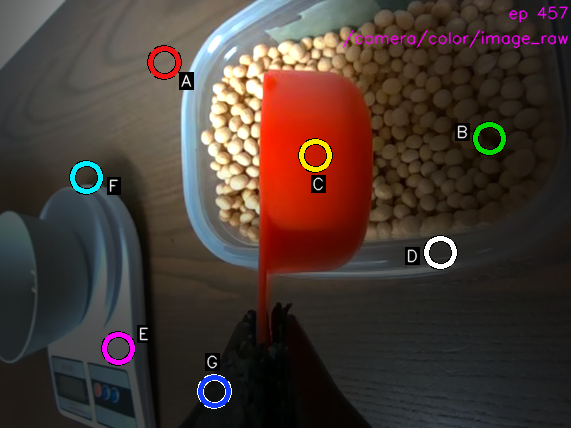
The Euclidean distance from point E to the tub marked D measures 27.6 cm.
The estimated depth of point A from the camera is 32.0 cm.
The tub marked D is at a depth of 12.6 cm.
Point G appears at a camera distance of 6.6 cm.
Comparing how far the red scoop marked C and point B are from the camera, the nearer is the red scoop marked C.
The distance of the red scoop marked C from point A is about 27.6 cm.
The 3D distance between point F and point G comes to 38.5 cm.
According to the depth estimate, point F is 38.9 cm from the camera.
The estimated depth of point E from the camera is 30.5 cm.
